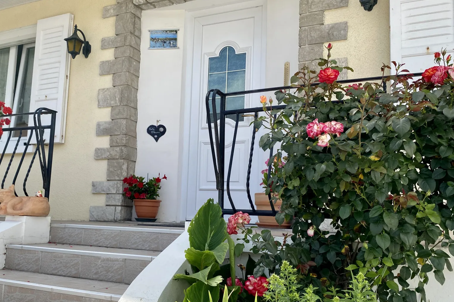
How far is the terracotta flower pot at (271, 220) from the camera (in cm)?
313.5
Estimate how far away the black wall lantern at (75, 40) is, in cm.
459.0
